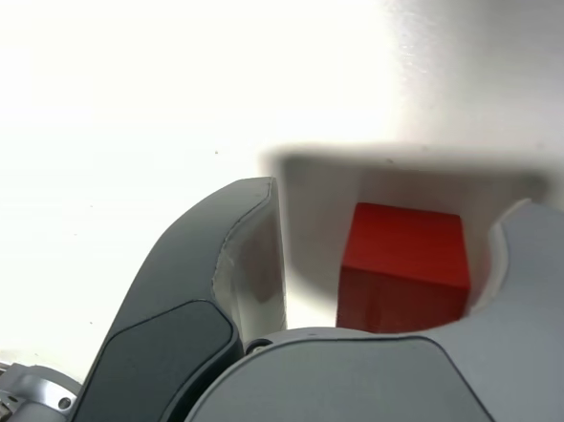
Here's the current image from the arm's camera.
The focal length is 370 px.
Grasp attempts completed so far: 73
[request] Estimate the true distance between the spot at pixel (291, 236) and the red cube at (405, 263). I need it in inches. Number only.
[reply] 2.6
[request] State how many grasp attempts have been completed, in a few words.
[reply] 73 grasp attempts
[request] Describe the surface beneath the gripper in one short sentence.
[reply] It is a plain, pale surface that looks bright white across much of the view.
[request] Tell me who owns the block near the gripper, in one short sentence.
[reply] I can't tell who owns the block from this photo.
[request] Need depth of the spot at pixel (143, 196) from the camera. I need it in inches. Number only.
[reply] 7.5
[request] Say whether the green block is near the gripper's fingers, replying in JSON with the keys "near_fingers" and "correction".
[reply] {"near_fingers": true, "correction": "The block near the fingers is red, not green."}
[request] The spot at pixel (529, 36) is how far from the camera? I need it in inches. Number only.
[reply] 4.2
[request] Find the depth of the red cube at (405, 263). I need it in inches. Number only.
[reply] 4.7
